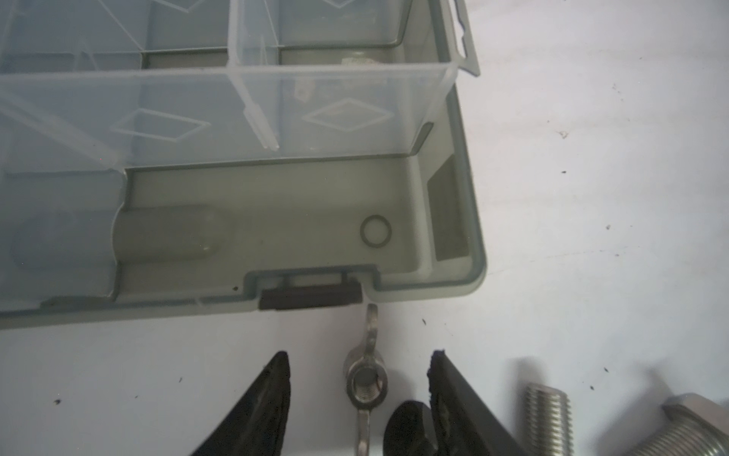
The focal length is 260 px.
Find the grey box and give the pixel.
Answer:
(418,290)

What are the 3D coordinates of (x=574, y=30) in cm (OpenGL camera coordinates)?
(13.6, 11.3, -16.2)

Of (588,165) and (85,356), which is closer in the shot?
(85,356)

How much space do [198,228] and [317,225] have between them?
5.6 cm

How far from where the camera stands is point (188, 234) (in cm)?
12.0

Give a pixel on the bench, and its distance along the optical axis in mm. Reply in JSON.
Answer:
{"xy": [591, 198], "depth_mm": 138}

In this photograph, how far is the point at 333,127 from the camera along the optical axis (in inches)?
4.26

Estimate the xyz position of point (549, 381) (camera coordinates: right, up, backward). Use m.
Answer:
(0.086, -0.069, -0.117)

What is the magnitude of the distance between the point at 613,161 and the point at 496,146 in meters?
0.07

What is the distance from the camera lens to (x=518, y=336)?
121 mm

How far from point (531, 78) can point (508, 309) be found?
4.99 inches

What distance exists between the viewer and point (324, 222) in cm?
12.5

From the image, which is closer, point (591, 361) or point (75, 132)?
point (75, 132)

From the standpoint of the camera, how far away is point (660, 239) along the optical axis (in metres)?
0.13

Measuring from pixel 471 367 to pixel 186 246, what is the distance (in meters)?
0.14

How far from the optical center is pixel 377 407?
112 millimetres

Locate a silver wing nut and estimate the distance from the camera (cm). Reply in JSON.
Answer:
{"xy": [365, 385], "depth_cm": 10.5}

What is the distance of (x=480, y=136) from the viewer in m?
0.14

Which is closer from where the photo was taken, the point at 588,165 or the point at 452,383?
the point at 452,383

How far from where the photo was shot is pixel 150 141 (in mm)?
106
